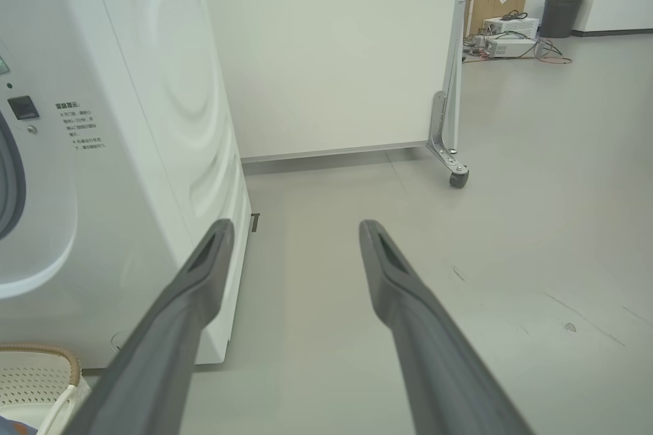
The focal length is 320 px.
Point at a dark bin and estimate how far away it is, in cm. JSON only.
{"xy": [561, 10], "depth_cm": 284.5}
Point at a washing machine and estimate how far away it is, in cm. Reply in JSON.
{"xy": [56, 175], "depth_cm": 33.1}
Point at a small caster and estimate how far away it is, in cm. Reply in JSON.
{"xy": [456, 178], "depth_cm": 90.8}
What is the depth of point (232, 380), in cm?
52.3
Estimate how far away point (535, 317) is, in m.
0.548
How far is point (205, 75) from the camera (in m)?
0.561
